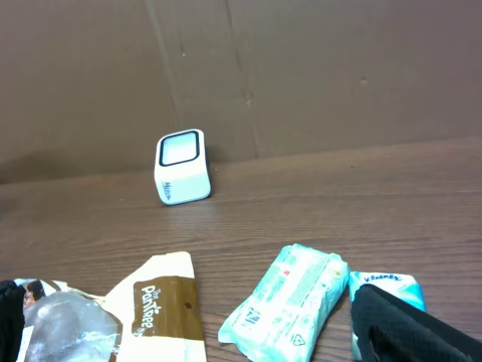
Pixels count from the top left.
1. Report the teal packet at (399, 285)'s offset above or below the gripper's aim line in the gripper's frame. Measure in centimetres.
down by 11.4
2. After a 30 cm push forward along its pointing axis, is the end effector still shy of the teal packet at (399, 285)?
No
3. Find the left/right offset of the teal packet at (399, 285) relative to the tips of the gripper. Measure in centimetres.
right by 16.2
